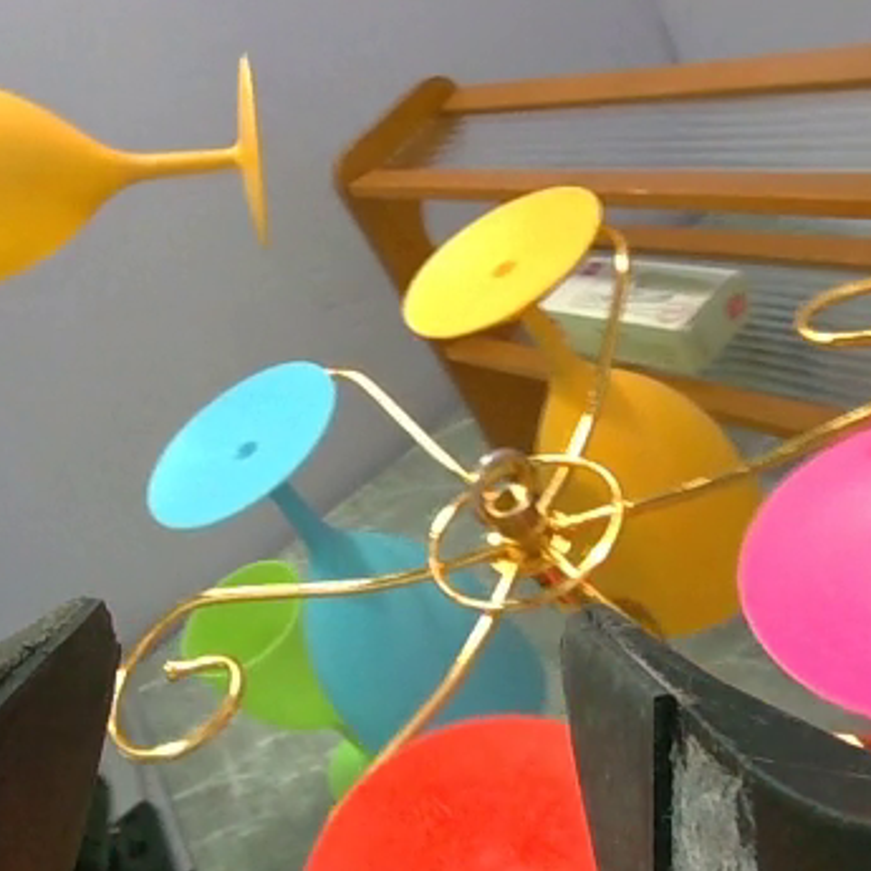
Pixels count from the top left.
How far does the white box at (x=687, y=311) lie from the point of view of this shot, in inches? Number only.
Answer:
20.7
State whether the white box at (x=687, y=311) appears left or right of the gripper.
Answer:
right
